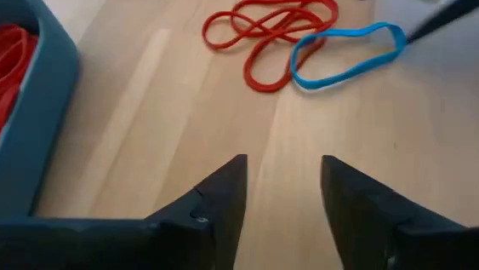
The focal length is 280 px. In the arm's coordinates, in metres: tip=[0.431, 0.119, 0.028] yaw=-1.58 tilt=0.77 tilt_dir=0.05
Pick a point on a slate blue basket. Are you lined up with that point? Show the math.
Slate blue basket: pixel (14, 6)
Spot straight below the gripper: (282, 185)
Gap right in the image ~ -0.146 m
Gap up in the image ~ 0.093 m
Image right, in the arm's axes = (cos(yaw), sin(yaw)) = (cos(-1.58), sin(-1.58)) = (-0.009, -1.000)
Image up, in the arm's axes = (-sin(yaw), cos(yaw)) = (1.000, -0.009)
Move = gap right * image right + gap up * image up = -0.146 * (-0.009, -1.000) + 0.093 * (1.000, -0.009) = (0.094, 0.145) m
Goal = tip + move = (0.431, 0.119) + (0.094, 0.145) = (0.525, 0.264) m
Distance to move = sqrt(0.094**2 + 0.145**2) = 0.173 m
Lined up (within 0.02 m)? 0.173 >= 0.02, so no
